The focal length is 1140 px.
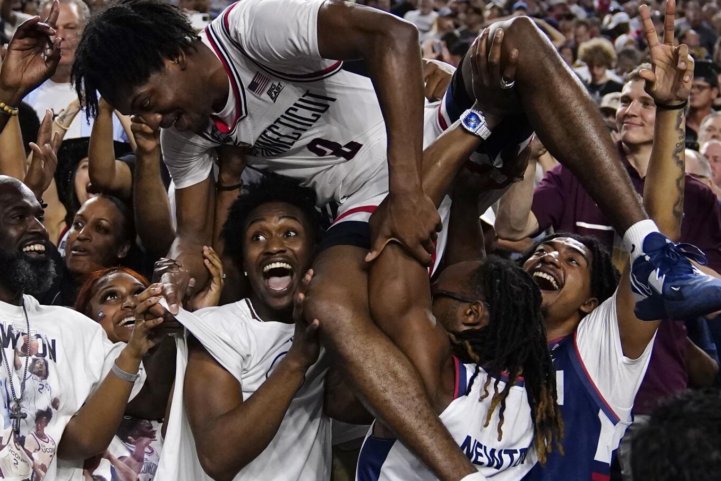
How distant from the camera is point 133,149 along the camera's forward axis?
4.95 metres

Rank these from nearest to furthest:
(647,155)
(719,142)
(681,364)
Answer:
1. (681,364)
2. (647,155)
3. (719,142)

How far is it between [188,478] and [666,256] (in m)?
1.37

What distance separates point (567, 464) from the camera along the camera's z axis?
2.95 m

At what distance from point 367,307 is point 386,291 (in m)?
0.07

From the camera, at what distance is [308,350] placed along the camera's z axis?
113 inches

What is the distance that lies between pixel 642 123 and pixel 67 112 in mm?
2434

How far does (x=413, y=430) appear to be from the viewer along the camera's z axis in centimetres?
273

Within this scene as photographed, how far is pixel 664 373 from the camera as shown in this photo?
3.72m

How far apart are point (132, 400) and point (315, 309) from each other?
707 millimetres

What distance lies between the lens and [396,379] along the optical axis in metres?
2.78

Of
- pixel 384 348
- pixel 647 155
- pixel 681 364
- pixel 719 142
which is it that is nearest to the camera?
pixel 384 348

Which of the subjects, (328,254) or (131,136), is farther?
(131,136)

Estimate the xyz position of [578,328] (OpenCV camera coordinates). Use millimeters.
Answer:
(579, 235, 3038)

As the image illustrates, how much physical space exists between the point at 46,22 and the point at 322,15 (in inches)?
28.8

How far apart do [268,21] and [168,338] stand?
2.99 ft

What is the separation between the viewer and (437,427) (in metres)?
2.75

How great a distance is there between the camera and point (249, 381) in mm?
3115

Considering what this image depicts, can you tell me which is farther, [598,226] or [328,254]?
[598,226]

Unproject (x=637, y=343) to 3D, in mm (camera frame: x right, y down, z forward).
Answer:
(687, 255, 2836)

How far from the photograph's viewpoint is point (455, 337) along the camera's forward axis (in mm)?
3036

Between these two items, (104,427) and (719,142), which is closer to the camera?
(104,427)

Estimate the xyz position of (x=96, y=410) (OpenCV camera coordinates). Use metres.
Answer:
(-0.69, 0.45, 2.98)
